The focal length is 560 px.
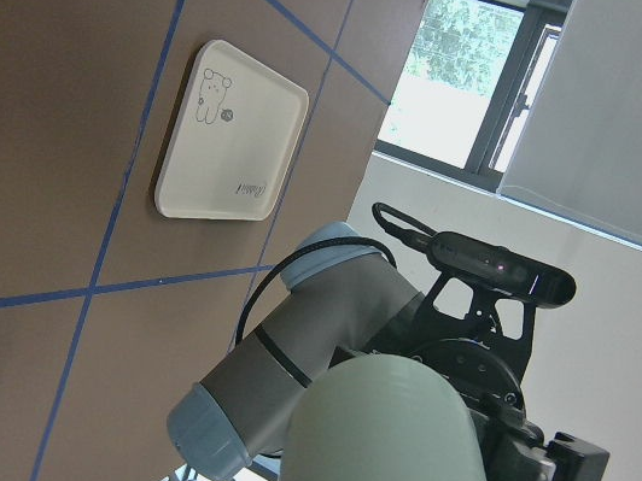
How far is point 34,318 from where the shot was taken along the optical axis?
0.584m

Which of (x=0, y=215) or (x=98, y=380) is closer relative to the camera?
(x=0, y=215)

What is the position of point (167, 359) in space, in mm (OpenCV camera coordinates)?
(-234, 182, 858)

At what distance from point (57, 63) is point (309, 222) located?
0.695 m

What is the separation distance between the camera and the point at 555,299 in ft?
1.065

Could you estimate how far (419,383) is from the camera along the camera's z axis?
0.176 metres

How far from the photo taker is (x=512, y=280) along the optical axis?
0.333 metres

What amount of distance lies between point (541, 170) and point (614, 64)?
0.483 metres

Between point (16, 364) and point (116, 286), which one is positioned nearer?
point (16, 364)

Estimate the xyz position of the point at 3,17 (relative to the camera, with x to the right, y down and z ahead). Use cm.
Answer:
(-24.1, -16.9, 43.7)

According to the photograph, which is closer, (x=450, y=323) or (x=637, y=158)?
(x=450, y=323)

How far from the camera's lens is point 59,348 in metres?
0.636

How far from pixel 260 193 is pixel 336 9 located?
318 millimetres

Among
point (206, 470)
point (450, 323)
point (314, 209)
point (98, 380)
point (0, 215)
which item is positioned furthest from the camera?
point (314, 209)

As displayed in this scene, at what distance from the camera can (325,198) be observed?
3.878 ft

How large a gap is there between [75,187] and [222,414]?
0.284 meters

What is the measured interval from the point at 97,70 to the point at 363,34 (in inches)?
24.16

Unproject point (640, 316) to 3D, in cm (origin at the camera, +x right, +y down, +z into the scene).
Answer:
(125.1, 29.8, 214.2)

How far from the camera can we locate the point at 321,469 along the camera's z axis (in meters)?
0.146

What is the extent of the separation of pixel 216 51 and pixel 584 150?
6.389ft

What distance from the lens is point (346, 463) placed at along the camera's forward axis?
0.472 feet

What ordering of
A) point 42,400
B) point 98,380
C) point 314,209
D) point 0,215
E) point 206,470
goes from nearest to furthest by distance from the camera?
point 206,470, point 0,215, point 42,400, point 98,380, point 314,209

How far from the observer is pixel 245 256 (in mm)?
955
